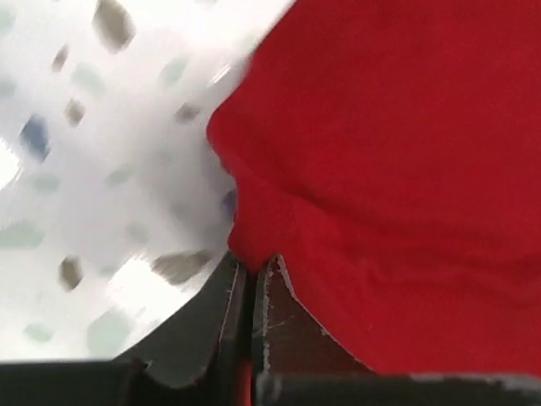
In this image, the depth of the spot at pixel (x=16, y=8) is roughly 188 mm.
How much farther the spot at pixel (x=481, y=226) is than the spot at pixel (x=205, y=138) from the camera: 40 mm.
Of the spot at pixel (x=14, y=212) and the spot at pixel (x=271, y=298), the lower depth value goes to the spot at pixel (x=271, y=298).
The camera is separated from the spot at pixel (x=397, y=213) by 243 mm.
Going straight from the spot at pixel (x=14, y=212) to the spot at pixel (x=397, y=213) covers 168 mm.
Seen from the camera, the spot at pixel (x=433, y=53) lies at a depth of 232 mm.
